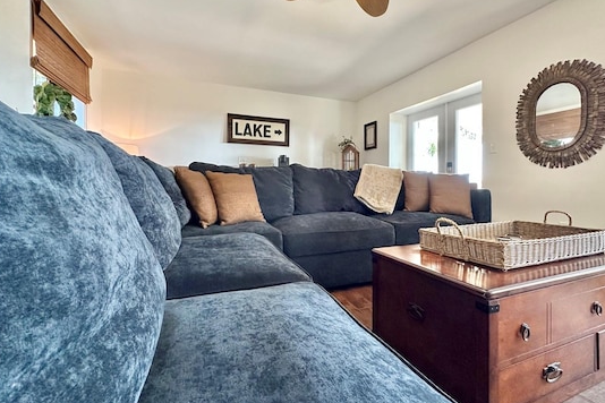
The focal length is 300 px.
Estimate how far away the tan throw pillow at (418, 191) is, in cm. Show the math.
Edge pixels: (416, 171), (416, 211)
Actual size ≈ 38.0 cm
Size in pixels = 211 − 171 = 40 px
Depth = focal length × actual size ÷ size in pixels = 300 × 38.0 ÷ 40 = 285.0 cm
